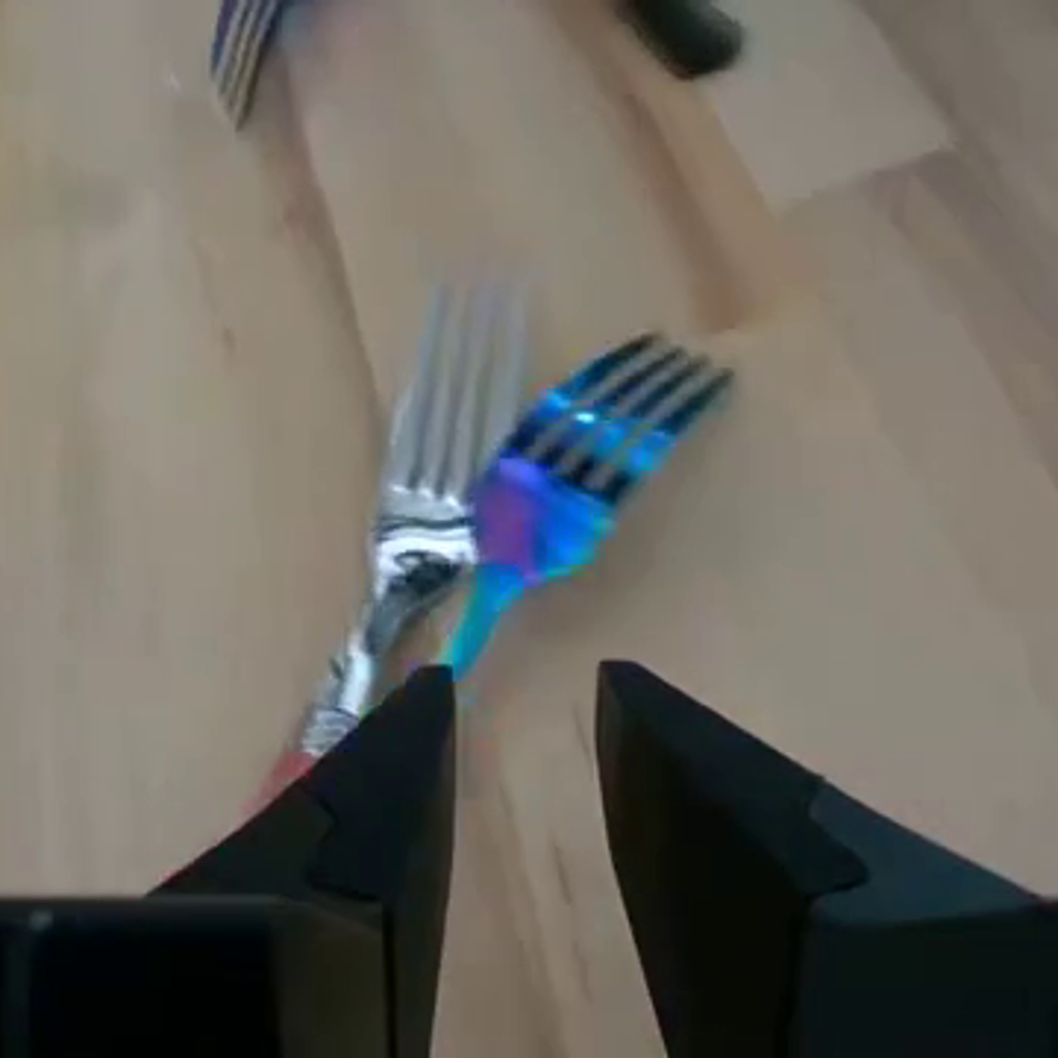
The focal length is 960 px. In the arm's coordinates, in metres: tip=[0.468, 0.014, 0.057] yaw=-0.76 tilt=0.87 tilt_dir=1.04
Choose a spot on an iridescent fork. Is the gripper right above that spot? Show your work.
Iridescent fork: at (577, 442)
Going straight down, the gripper lands at: (598, 806)
Offset right in the image: about 0.003 m
Offset up in the image: about 0.057 m
Image right, in the arm's axes = (cos(yaw), sin(yaw)) = (cos(-0.76), sin(-0.76)) = (0.725, -0.689)
Image up, in the arm's axes = (-sin(yaw), cos(yaw)) = (0.689, 0.725)
Move = offset right * image right + offset up * image up = 0.003 * (0.725, -0.689) + 0.057 * (0.689, 0.725) = (0.041, 0.039) m
New position = tip + move = (0.468, 0.014) + (0.041, 0.039) = (0.509, 0.053) m
Distance to move = sqrt(0.041^2 + 0.039^2) = 0.057 m
Lined up (within 0.02 m)? 0.057 >= 0.02, so no
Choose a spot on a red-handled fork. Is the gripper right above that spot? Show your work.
Red-handled fork: at (421, 512)
Going straight down, the gripper lands at: (598, 806)
Offset right in the image: about -0.029 m
Offset up in the image: about 0.054 m
Image right, in the arm's axes = (cos(yaw), sin(yaw)) = (cos(-0.76), sin(-0.76)) = (0.725, -0.689)
Image up, in the arm's axes = (-sin(yaw), cos(yaw)) = (0.689, 0.725)
Move = offset right * image right + offset up * image up = -0.029 * (0.725, -0.689) + 0.054 * (0.689, 0.725) = (0.016, 0.059) m
New position = tip + move = (0.468, 0.014) + (0.016, 0.059) = (0.484, 0.073) m
Distance to move = sqrt(0.016^2 + 0.059^2) = 0.061 m
Lined up (within 0.02 m)? 0.061 >= 0.02, so no
